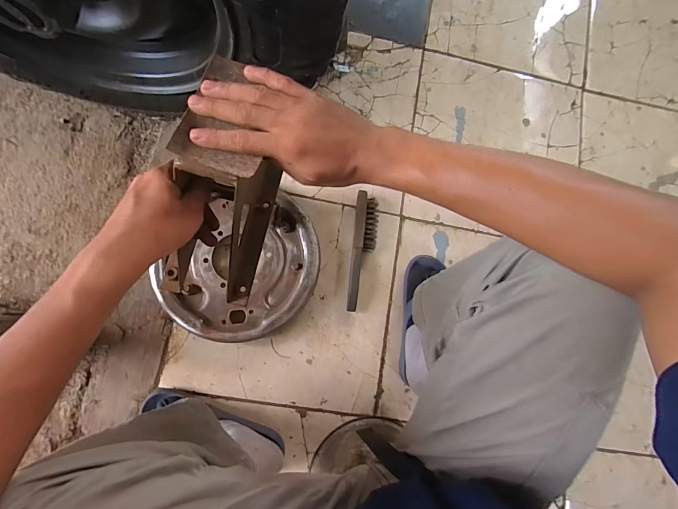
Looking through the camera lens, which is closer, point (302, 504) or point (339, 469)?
point (302, 504)

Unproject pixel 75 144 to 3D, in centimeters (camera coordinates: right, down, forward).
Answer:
(-51.9, -21.8, 68.1)

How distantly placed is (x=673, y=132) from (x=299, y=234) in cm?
89.5

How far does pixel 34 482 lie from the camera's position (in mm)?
226

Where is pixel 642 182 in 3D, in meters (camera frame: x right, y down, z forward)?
(0.699, -0.167, 0.795)

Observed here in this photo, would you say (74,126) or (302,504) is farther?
(74,126)

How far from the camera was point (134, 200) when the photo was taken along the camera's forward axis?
288 mm

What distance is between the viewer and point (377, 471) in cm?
43.6

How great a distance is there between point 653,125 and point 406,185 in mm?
861

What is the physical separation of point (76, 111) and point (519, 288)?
85.4 centimetres

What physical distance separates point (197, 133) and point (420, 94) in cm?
62.4

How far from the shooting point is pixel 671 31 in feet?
2.73

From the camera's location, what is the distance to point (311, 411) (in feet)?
2.13

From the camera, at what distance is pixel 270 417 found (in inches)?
25.04

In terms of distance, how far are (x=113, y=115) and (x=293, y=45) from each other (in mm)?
488

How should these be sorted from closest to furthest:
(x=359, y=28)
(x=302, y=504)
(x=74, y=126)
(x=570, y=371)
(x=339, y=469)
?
1. (x=570, y=371)
2. (x=302, y=504)
3. (x=339, y=469)
4. (x=74, y=126)
5. (x=359, y=28)

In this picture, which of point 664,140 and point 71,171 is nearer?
point 71,171

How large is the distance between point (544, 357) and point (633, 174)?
2.517ft

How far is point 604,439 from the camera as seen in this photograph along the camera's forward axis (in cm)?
24.1

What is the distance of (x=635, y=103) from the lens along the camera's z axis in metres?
0.81

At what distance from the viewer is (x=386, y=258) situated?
2.330ft

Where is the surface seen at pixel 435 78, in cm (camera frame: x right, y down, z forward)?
(21.7, -39.7, 77.9)

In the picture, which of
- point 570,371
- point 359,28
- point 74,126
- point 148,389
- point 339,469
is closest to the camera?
point 570,371
